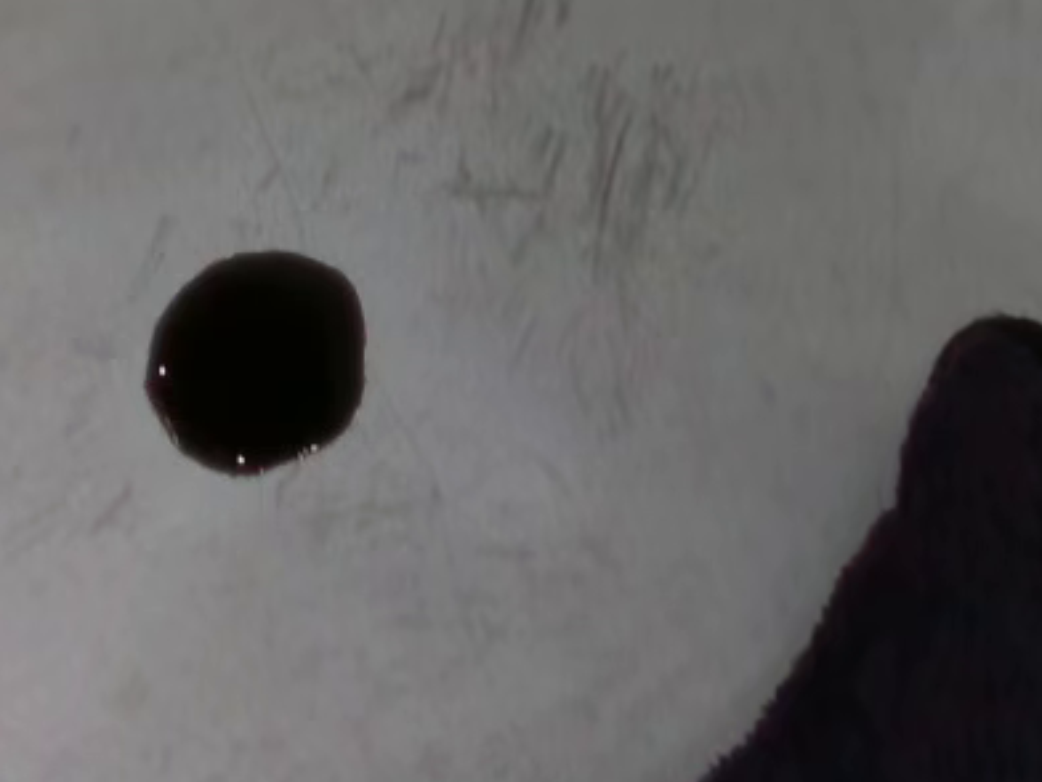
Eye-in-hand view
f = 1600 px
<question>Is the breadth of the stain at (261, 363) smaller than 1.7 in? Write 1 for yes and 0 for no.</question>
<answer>1</answer>
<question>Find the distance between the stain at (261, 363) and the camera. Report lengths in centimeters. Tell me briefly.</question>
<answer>The stain at (261, 363) is at a depth of 22.7 cm.</answer>
